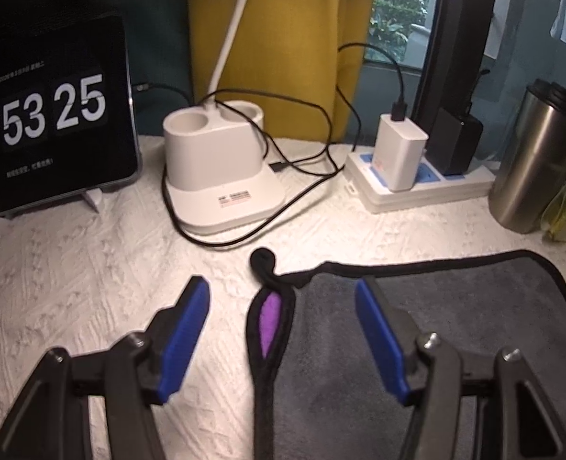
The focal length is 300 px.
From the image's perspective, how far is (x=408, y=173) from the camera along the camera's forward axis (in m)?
0.243

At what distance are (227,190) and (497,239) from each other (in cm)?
28.4

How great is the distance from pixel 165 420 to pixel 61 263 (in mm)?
156

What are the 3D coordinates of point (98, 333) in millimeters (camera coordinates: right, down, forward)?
(-124, 73, 163)

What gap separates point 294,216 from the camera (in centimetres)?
25.7

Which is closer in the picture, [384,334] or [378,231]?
[384,334]

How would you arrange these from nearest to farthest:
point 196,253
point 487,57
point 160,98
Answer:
point 196,253
point 160,98
point 487,57

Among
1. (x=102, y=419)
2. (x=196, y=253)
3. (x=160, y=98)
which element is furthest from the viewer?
(x=160, y=98)

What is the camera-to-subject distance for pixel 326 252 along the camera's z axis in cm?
23.1

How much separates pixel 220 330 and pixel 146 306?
0.055 m

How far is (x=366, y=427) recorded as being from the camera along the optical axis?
0.426ft

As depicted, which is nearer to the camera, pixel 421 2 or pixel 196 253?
pixel 196 253

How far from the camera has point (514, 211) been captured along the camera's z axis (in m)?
0.249

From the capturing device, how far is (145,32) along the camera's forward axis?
0.731ft

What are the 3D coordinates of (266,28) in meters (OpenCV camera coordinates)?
(-0.013, -0.167, 0.202)

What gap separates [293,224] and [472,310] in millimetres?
166

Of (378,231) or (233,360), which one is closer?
(233,360)

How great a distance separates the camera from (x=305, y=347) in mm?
164

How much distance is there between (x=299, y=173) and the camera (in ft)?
0.985

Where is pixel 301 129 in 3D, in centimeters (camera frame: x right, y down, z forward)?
(2.0, -10.9, 30.7)

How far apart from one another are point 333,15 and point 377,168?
14.9cm

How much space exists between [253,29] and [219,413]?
27.8cm

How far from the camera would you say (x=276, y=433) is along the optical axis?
0.390ft
